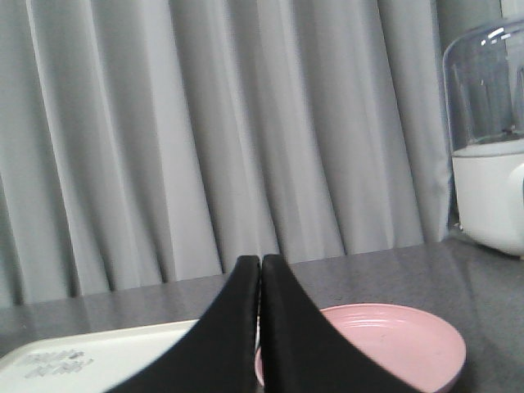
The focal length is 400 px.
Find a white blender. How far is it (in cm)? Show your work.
Pixel: (483, 60)
Opposite edges: (483, 27), (483, 244)
Apparent span = 244 − 27 = 217 px
Real span ≈ 34.3 cm
Distance from the camera = focal length × real span ÷ apparent span = 400 × 34.3 ÷ 217 = 63.2 cm
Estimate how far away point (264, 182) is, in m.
0.818
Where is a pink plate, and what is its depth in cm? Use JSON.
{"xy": [408, 340], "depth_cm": 42.6}
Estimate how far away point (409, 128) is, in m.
0.795
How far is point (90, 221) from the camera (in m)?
0.873
